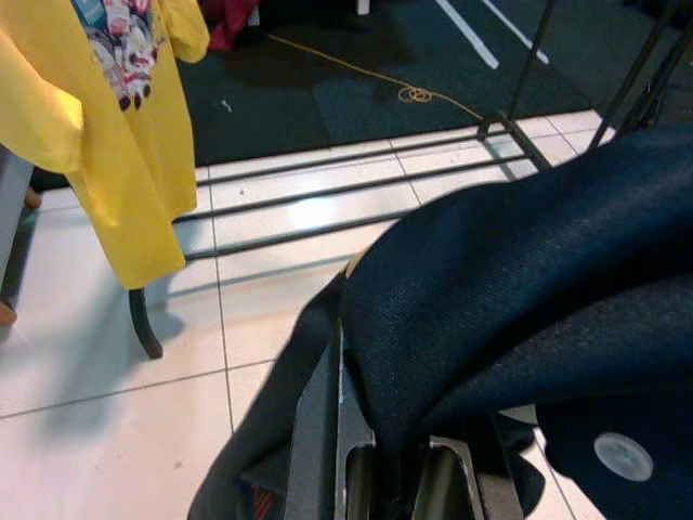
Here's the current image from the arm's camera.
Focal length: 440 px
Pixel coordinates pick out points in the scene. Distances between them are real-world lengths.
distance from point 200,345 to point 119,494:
28 cm
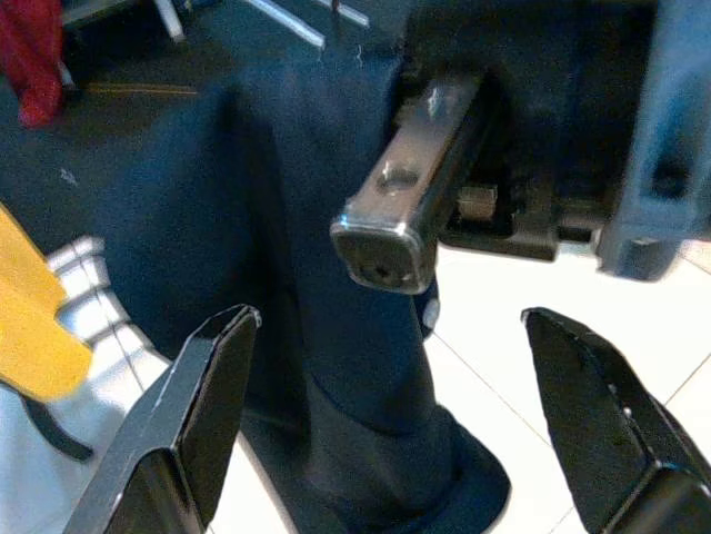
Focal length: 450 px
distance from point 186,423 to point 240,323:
3 cm
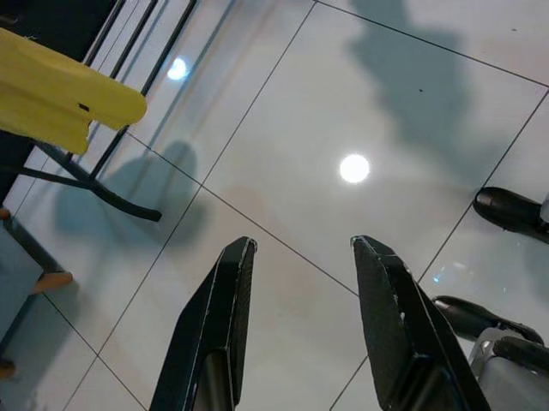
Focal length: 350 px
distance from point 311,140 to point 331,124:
6 cm
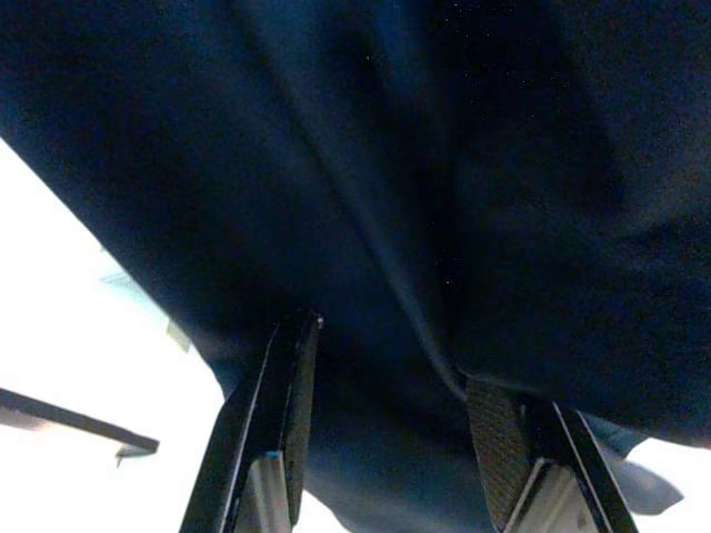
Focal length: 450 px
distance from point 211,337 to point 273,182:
4 cm
